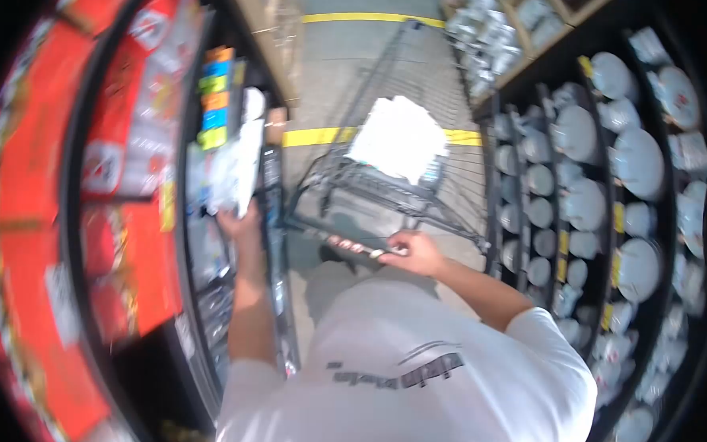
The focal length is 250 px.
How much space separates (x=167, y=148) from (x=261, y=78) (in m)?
0.714

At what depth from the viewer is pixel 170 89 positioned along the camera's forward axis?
35.2cm

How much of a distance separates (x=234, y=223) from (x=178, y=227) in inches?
4.85

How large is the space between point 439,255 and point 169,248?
0.530m

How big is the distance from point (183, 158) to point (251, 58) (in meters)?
0.633

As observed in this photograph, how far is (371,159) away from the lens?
0.947m

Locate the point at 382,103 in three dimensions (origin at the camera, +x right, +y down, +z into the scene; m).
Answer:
(0.120, -0.492, 0.932)

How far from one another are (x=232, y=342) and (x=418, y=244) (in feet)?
1.315

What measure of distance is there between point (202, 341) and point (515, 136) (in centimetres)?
153.8

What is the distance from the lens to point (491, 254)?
1.376 m

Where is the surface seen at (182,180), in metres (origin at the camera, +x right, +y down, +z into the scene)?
(-0.353, -0.088, 0.410)

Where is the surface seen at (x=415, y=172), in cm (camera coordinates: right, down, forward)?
(25.1, -19.6, 95.7)

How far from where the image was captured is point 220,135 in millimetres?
626

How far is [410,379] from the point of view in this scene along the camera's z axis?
0.212m

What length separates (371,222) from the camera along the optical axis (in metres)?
1.336

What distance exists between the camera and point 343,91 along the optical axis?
1389 mm

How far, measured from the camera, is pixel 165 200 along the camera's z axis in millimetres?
358

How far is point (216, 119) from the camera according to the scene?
1.950 feet
